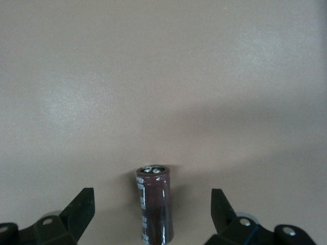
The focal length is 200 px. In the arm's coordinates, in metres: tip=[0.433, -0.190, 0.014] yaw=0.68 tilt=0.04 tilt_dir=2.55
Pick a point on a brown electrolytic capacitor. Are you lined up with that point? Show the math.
Brown electrolytic capacitor: at (153, 202)
Where the gripper would land: (152, 199)
Gap right in the image ≈ 0.002 m
Gap up in the image ≈ -0.001 m
Image right, in the arm's axes = (cos(yaw), sin(yaw)) = (cos(0.68), sin(0.68)) = (0.778, 0.629)
Image up, in the arm's axes = (-sin(yaw), cos(yaw)) = (-0.629, 0.778)
Move = gap right * image right + gap up * image up = 0.002 * (0.778, 0.629) + (-0.001) * (-0.629, 0.778) = (0.002, 0.000) m
Target = tip + move = (0.433, -0.190) + (0.002, 0.000) = (0.435, -0.190) m
Distance to move = sqrt(0.002^2 + 0.000^2) = 0.002 m
Lined up (within 0.02 m)? 0.002 < 0.02, so yes
